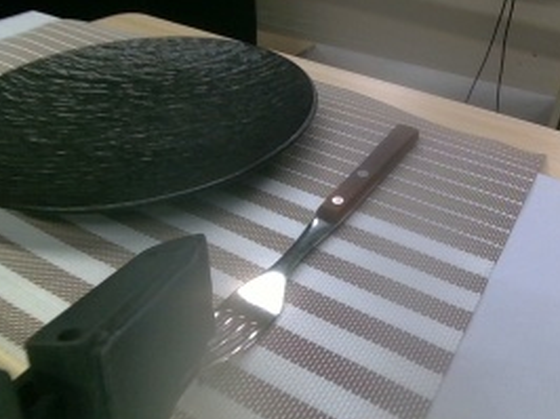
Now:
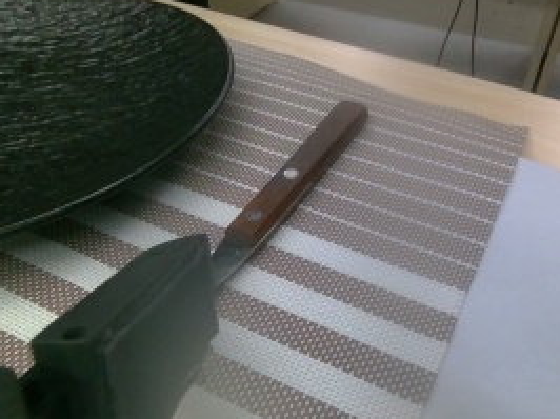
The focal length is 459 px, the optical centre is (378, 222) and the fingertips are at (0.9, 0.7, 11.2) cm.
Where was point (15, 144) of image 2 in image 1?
[156, 145]
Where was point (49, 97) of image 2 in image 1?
[174, 113]
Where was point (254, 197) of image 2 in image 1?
[334, 190]
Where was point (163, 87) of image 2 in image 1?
[260, 108]
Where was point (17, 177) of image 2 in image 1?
[163, 167]
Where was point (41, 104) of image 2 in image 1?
[169, 117]
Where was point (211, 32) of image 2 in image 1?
[296, 69]
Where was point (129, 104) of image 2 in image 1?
[235, 120]
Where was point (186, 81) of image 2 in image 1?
[279, 104]
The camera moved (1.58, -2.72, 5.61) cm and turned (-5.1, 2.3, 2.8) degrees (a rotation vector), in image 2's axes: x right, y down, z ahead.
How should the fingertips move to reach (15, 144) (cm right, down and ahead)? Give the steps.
Same point in image 1: (156, 145)
Lens distortion: small
With the camera's turn undone = (156, 145) rotated by (5.1, -2.3, -2.8) degrees = (124, 112)
Disparity in x = 124 - 15 = 109 px
Pixels from centre = 124 - 378 = -254 px
Depth = (focal length · move right - pixels from centre · move ahead) / disparity = (459 · 1.58 - (-254) · 5.61) / 109 = (725.22 - (-1424.94)) / 109 = 2150.16 / 109 = 19.7 cm
Right of the camera = (x - centre x) · depth / focal length = (15 - 378) · 19.7 / 459 = -15.6 cm
Down from the camera = (y - centre y) · depth / focal length = (144 - 222) · 19.7 / 459 = -3.3 cm
Offset = (right, down, depth) - fingertips = (-15.6, -3.3, 19.7) - (0.9, 0.7, 11.2) = (-16.5, -4.0, 8.5) cm
Is that point where the fingertips would close? no
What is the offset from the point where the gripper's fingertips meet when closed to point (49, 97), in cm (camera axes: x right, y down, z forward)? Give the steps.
Same point in image 1: (174, 113)
Lens distortion: small
With the camera's turn undone = (174, 113) rotated by (5.1, -2.3, -2.8) degrees = (140, 77)
Disparity in x = 140 - 49 = 91 px
Pixels from centre = 140 - 378 = -238 px
Depth = (focal length · move right - pixels from centre · move ahead) / disparity = (459 · 1.58 - (-238) · 5.61) / 91 = (725.22 - (-1335.18)) / 91 = 2060.4 / 91 = 22.6 cm
Right of the camera ≈ -16.4 cm
Down from the camera ≈ -6.2 cm
Offset = (right, down, depth) - fingertips = (-16.4, -6.2, 22.6) - (0.9, 0.7, 11.2) = (-17.3, -6.9, 11.4) cm
Is that point where the fingertips would close? no
